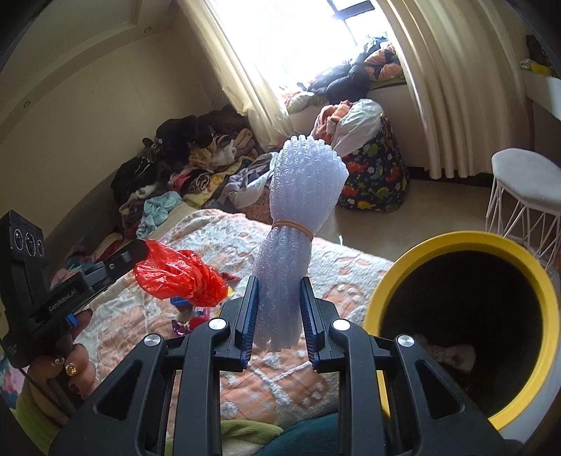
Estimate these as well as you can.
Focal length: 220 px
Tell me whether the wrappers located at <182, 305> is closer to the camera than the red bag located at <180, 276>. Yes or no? No.
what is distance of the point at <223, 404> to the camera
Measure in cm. Its depth is about 20.0cm.
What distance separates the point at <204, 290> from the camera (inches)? Looks like 7.3in.
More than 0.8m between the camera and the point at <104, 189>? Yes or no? Yes.
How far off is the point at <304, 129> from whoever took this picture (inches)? Roughly 64.6in from the viewpoint.
